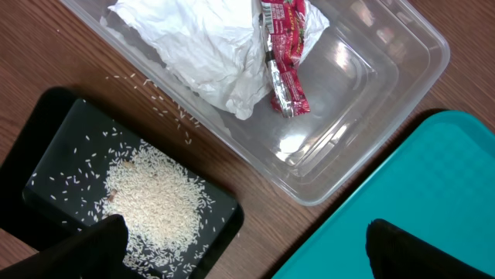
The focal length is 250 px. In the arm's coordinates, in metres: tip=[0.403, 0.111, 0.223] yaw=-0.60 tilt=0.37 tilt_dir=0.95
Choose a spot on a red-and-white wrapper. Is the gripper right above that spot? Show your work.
Red-and-white wrapper: pixel (282, 53)
Going straight down, the gripper lands at: (246, 152)
Gap right in the image ≈ 0.037 m
Gap up in the image ≈ 0.110 m
Image right, in the arm's axes = (cos(yaw), sin(yaw)) = (cos(-0.60), sin(-0.60)) = (0.825, -0.565)
Image up, in the arm's axes = (-sin(yaw), cos(yaw)) = (0.565, 0.825)
Move = gap right · image right + gap up · image up = 0.037 · (0.825, -0.565) + 0.110 · (0.565, 0.825) = (0.093, 0.070) m
Target = tip + move = (0.403, 0.111) + (0.093, 0.070) = (0.496, 0.181) m
Distance to move = √(0.093² + 0.070²) = 0.116 m
Lined up (within 0.02 m)? 0.116 ≥ 0.02, so no
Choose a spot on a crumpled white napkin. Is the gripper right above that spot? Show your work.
Crumpled white napkin: pixel (209, 46)
Going straight down, the gripper lands at: (246, 152)
Gap right in the image ≈ -0.041 m
Gap up in the image ≈ 0.121 m
Image right, in the arm's axes = (cos(yaw), sin(yaw)) = (cos(-0.60), sin(-0.60)) = (0.825, -0.565)
Image up, in the arm's axes = (-sin(yaw), cos(yaw)) = (0.565, 0.825)
Move = gap right · image right + gap up · image up = -0.041 · (0.825, -0.565) + 0.121 · (0.565, 0.825) = (0.035, 0.123) m
Target = tip + move = (0.403, 0.111) + (0.035, 0.123) = (0.438, 0.234) m
Distance to move = √(0.035² + 0.123²) = 0.128 m
Lined up (within 0.02 m)? 0.128 ≥ 0.02, so no
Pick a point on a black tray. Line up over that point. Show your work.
Black tray: pixel (46, 147)
Going straight down, the gripper lands at: (246, 152)
Gap right in the image ≈ -0.257 m
Gap up in the image ≈ 0.002 m
Image right, in the arm's axes = (cos(yaw), sin(yaw)) = (cos(-0.60), sin(-0.60)) = (0.825, -0.565)
Image up, in the arm's axes = (-sin(yaw), cos(yaw)) = (0.565, 0.825)
Move = gap right · image right + gap up · image up = -0.257 · (0.825, -0.565) + 0.002 · (0.565, 0.825) = (-0.211, 0.147) m
Target = tip + move = (0.403, 0.111) + (-0.211, 0.147) = (0.192, 0.258) m
Distance to move = √((-0.211)² + 0.147²) = 0.257 m
Lined up before moving (within 0.02 m)? 0.257 ≥ 0.02, so no
